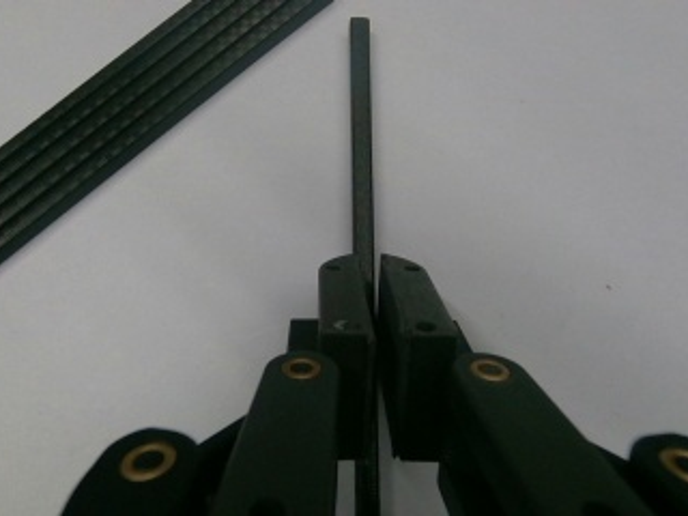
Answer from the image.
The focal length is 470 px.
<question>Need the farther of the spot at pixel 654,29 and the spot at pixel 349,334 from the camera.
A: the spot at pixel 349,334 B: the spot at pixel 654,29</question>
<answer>B: the spot at pixel 654,29</answer>
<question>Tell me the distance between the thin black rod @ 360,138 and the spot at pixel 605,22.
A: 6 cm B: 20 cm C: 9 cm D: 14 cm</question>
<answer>C: 9 cm</answer>
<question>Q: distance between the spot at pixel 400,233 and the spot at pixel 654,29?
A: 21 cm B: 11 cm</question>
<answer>B: 11 cm</answer>
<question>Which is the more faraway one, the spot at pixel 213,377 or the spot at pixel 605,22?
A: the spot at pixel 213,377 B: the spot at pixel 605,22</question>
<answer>B: the spot at pixel 605,22</answer>
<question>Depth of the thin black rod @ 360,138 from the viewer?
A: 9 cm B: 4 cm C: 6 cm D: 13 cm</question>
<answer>D: 13 cm</answer>
